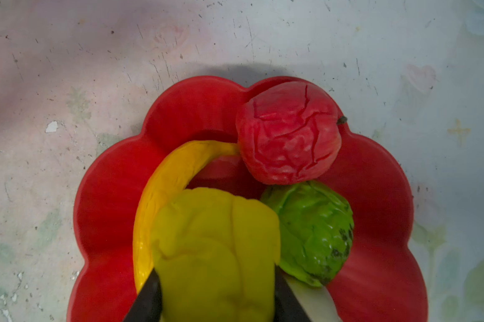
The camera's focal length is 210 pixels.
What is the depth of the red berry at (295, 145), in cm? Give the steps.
Physical span: about 6.5 cm
Opposite edges: (280, 84), (304, 180)
Span in pixels = sqrt((304 - 280)^2 + (180 - 84)^2) = 99 px
Distance from the camera = focal length * physical span / span in pixels = 210 * 6.5 / 99 = 13.8 cm
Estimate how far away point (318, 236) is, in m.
0.14
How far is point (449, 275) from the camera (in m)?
0.21
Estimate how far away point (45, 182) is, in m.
0.19
